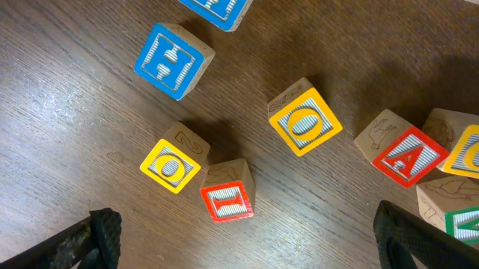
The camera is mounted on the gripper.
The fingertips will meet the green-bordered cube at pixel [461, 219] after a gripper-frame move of 5.4 inches right, 1.5 inches down and 1.5 inches forward.
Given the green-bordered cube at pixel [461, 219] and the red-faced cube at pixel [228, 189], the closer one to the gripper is the red-faced cube.
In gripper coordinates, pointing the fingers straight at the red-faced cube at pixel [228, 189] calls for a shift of 0.3 inches left and 1.1 inches down.
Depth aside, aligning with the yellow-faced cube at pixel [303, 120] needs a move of 1.4 inches right and 0.8 inches up.
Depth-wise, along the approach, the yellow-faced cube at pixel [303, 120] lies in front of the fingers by 2.0 inches.
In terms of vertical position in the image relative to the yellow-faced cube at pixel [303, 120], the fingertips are further down.
